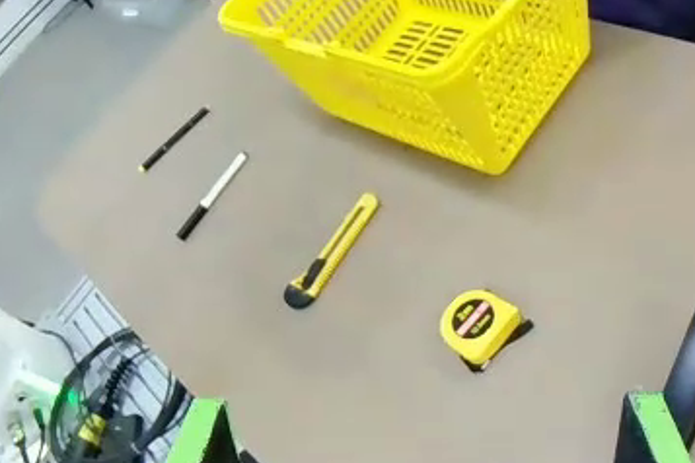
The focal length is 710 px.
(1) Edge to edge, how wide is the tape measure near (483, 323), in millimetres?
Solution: Roughly 60mm.
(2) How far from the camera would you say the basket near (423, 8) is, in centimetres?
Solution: Somewhere near 90.2cm.
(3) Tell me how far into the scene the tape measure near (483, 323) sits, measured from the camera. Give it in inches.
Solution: About 23.6in.
